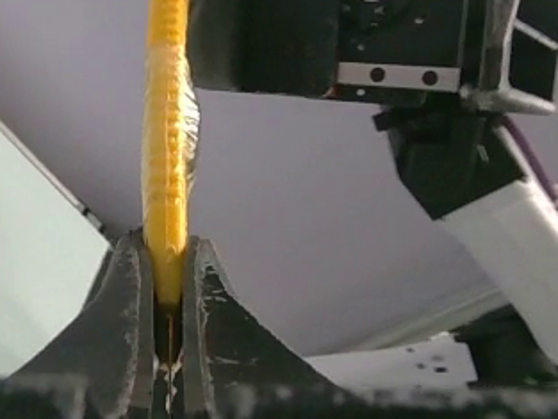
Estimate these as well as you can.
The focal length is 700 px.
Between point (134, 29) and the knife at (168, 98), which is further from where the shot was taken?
It would be point (134, 29).
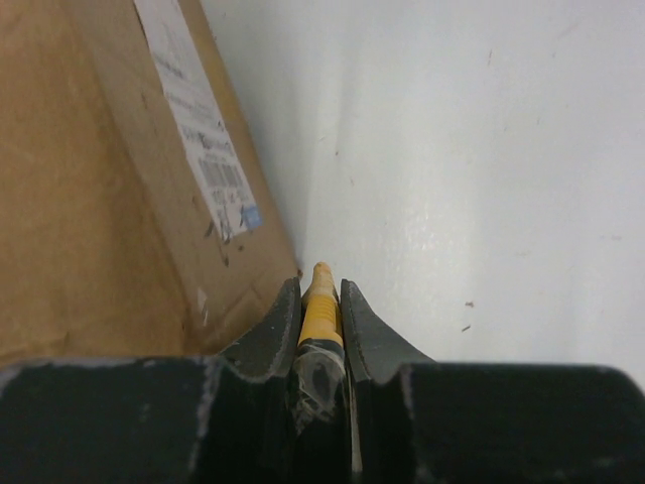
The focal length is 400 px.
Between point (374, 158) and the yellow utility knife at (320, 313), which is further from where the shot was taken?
It would be point (374, 158).
